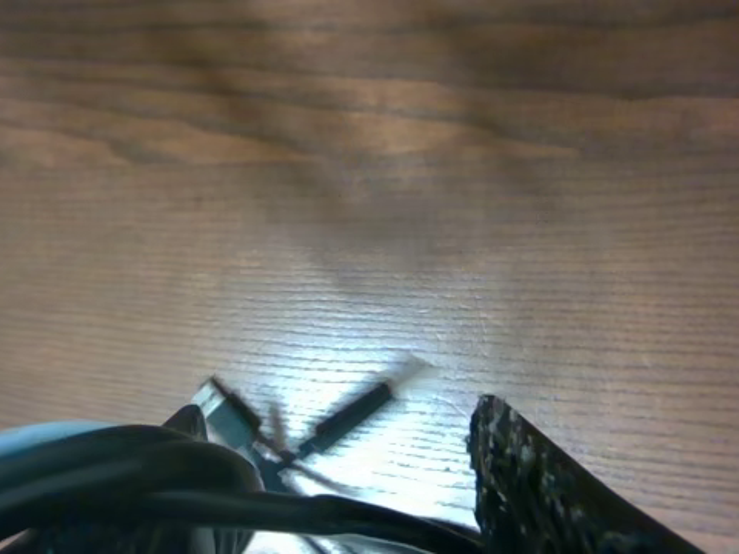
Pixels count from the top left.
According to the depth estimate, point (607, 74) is 19.4 centimetres from the camera.
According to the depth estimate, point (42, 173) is 24.2 centimetres from the camera.
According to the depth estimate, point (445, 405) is 21.7 centimetres from the camera.
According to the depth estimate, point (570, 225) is 20.1 centimetres from the camera.
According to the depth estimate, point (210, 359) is 23.6 centimetres from the camera.
